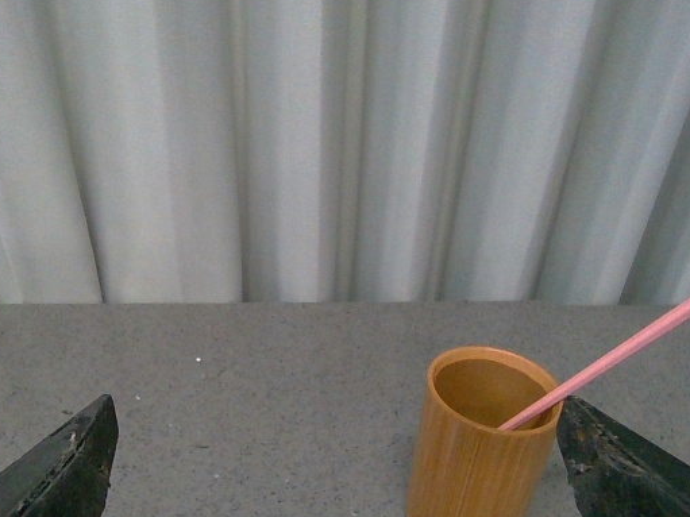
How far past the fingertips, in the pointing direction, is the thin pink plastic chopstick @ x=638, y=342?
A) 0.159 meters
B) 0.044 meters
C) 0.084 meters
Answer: A
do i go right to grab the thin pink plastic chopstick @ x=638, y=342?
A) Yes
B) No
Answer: A
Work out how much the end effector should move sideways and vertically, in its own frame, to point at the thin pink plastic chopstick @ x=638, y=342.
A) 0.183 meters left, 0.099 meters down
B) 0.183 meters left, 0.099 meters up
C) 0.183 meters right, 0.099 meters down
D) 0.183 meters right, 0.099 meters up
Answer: C
